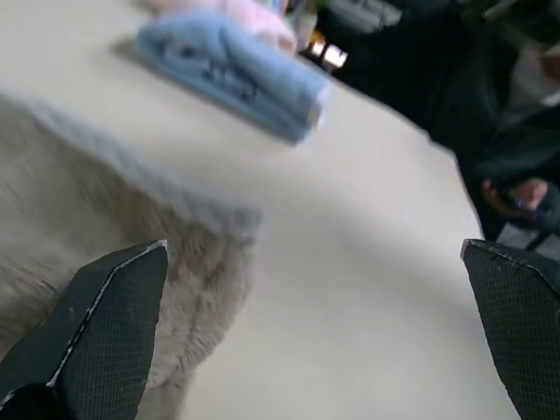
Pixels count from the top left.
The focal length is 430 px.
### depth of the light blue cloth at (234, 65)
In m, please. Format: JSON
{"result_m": 0.351}

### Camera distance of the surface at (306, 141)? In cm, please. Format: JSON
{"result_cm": 40.8}

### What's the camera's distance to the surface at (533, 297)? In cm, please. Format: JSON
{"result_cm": 7.4}

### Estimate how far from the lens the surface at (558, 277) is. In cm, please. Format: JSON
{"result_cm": 7.2}

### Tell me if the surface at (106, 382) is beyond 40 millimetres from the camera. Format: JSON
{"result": true}

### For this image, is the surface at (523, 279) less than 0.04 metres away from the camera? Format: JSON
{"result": false}

